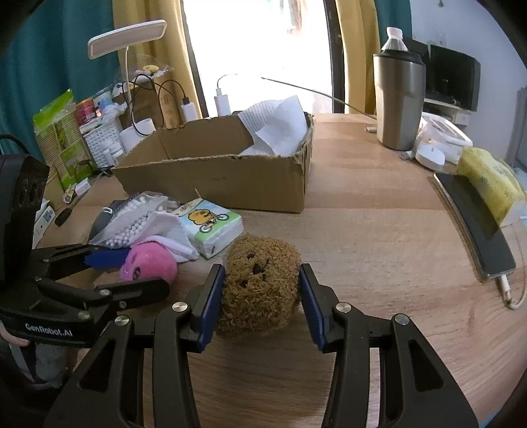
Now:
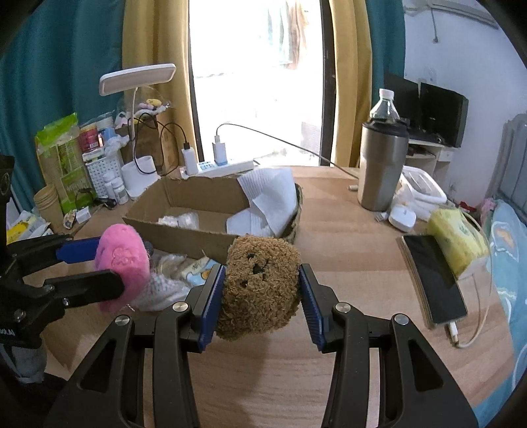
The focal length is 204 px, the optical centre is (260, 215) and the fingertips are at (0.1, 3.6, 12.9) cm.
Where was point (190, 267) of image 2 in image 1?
[178, 209]
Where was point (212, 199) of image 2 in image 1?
[211, 142]
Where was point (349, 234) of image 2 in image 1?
[374, 170]
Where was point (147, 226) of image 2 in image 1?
[135, 170]
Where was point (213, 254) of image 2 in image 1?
[209, 194]
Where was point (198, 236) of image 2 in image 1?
[186, 169]
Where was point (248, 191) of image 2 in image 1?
[250, 125]
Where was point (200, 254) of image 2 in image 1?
[193, 194]
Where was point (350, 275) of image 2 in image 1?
[382, 213]
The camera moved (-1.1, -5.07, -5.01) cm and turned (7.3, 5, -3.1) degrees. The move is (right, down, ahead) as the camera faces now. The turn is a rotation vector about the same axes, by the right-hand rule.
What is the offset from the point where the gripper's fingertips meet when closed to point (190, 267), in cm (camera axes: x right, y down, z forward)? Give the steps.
Match in image 1: (178, 209)
Lens distortion: too large to triangulate
Depth ≈ 23.6 cm
Right of the camera ≈ -8.6 cm
Down from the camera ≈ 6.4 cm
From the fingertips = (right, down, depth) − fingertips = (-8.6, 6.4, 23.6) − (0.1, 3.6, 12.9) = (-8.7, 2.8, 10.7) cm
Is that point where the fingertips would close? no
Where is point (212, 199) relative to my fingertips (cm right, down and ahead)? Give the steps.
Match in image 1: (211, 142)
Lens distortion: too large to triangulate
Depth ≈ 35.5 cm
Right of the camera = (x − centre x) × depth / focal length = (212 − 260) × 35.5 / 204 = -8.4 cm
Down from the camera = (y − centre y) × depth / focal length = (199 − 215) × 35.5 / 204 = -2.8 cm
From the fingertips = (right, down, depth) − fingertips = (-8.4, -2.8, 35.5) − (0.1, 3.6, 12.9) = (-8.5, -6.4, 22.6) cm
Is that point where the fingertips would close? no
